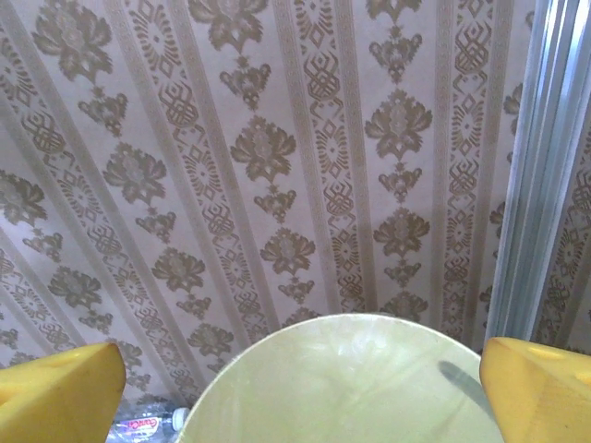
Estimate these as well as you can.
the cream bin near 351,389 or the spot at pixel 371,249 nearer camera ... cream bin near 351,389
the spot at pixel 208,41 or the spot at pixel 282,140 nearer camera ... spot at pixel 208,41
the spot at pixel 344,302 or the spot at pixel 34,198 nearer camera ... spot at pixel 34,198
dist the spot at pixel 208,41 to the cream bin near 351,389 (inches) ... 14.5
